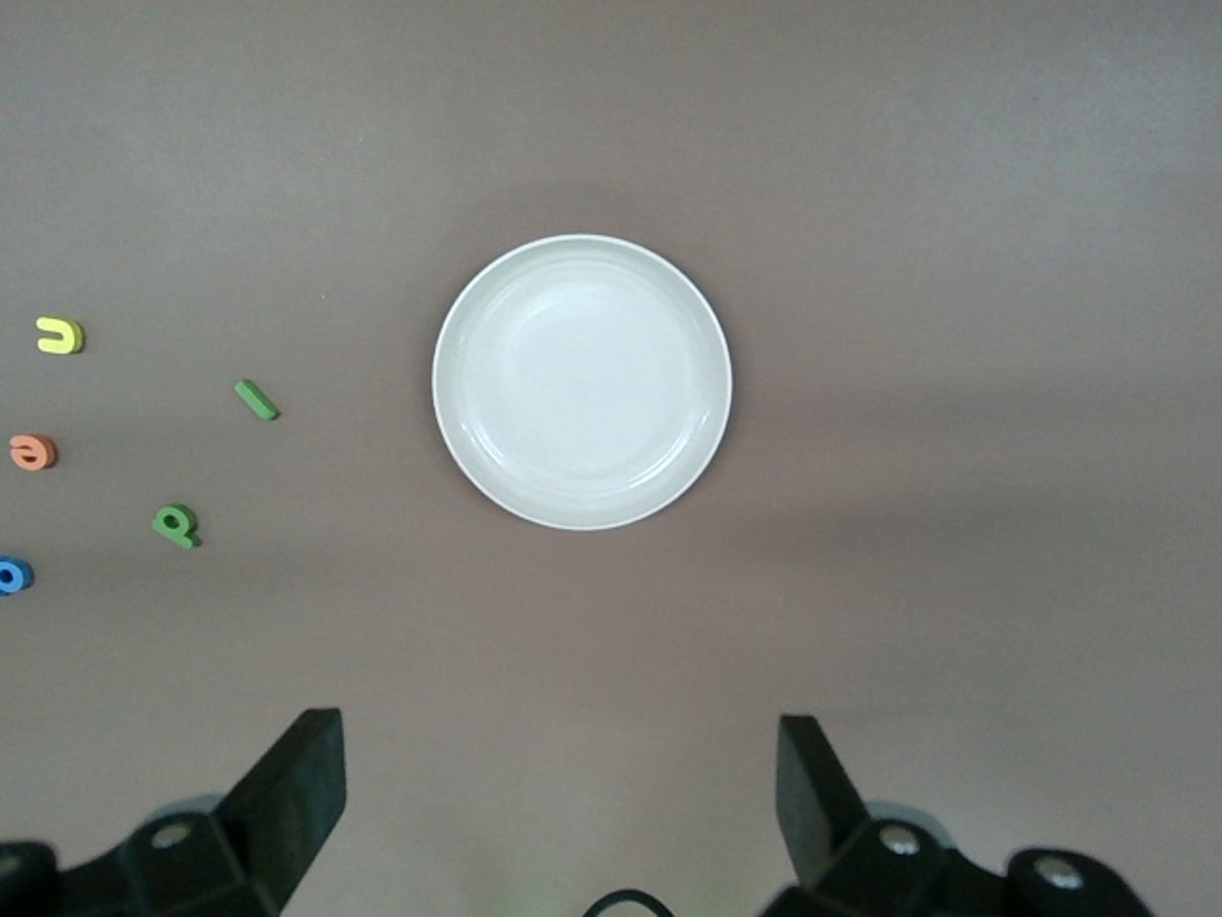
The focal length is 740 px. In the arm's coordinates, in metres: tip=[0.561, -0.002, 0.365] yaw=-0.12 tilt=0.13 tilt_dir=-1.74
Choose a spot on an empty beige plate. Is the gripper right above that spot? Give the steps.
Empty beige plate: pixel (583, 383)
Where the gripper would land: (598, 421)
Offset right in the image ≈ -0.009 m
Offset up in the image ≈ 0.027 m
Image right, in the arm's axes = (cos(yaw), sin(yaw)) = (cos(-0.12), sin(-0.12)) = (0.993, -0.120)
Image up, in the arm's axes = (-sin(yaw), cos(yaw)) = (0.120, 0.993)
Move = offset right × image right + offset up × image up = -0.009 × (0.993, -0.120) + 0.027 × (0.120, 0.993) = (-0.006, 0.028) m
Target = tip + move = (0.561, -0.002) + (-0.006, 0.028) = (0.555, 0.026) m
Length of the move = √((-0.006)² + 0.028²) = 0.029 m
Lined up (within 0.02 m)? 0.029 ≥ 0.02, so no
